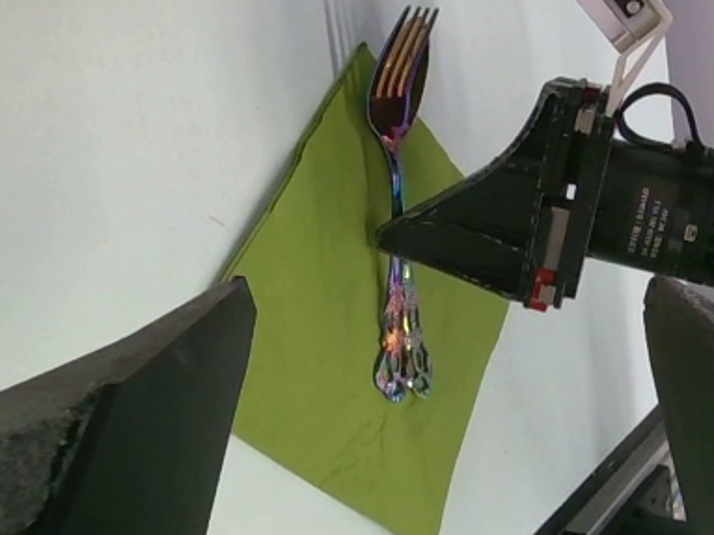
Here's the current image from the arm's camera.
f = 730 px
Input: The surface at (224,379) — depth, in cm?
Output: 13.7 cm
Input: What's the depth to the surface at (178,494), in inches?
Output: 4.6 in
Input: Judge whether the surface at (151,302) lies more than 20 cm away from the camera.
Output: yep
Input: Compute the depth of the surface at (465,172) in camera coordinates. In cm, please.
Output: 44.4 cm
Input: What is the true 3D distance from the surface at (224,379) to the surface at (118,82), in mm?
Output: 178 mm
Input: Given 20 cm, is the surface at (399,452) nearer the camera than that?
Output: nope
